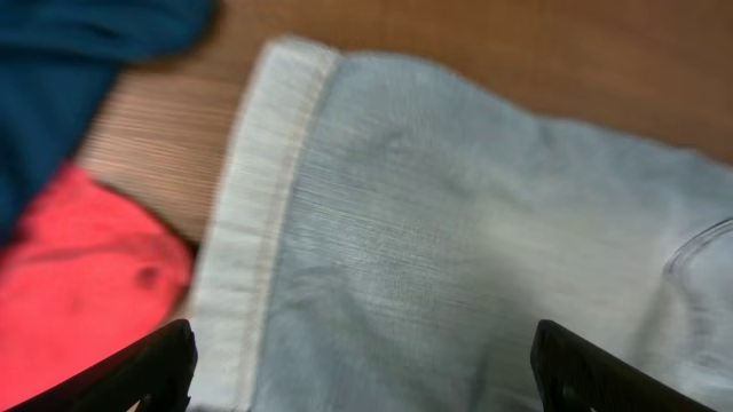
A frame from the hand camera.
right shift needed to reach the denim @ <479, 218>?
yes
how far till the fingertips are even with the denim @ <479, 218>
0.143 m
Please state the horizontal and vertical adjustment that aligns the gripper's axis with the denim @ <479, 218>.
right: 0.073 m, down: 0.040 m
